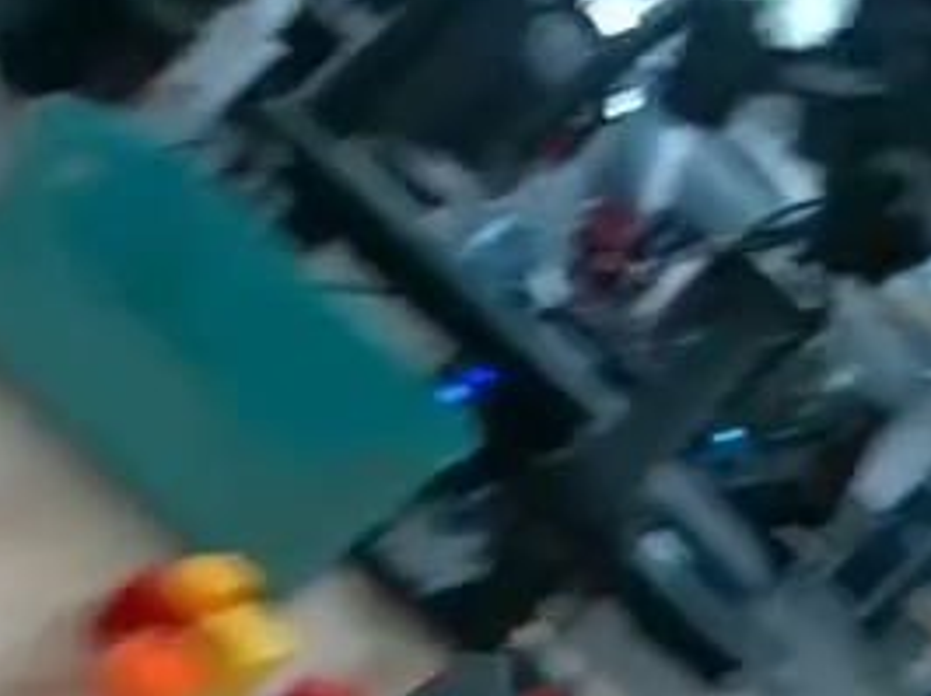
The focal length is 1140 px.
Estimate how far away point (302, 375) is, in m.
0.728
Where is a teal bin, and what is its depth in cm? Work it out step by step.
Position in the image: (236, 435)
Edge pixels: (5, 185), (384, 523)
Size in the image = √((384 - 5)² + (523 - 185)²) = 508 px
Actual size ≈ 24.6 cm
Depth = focal length × actual size / size in the image = 1140 × 24.6 / 508 = 55.2 cm
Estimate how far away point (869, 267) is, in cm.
56.4
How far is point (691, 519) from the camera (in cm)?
145.7
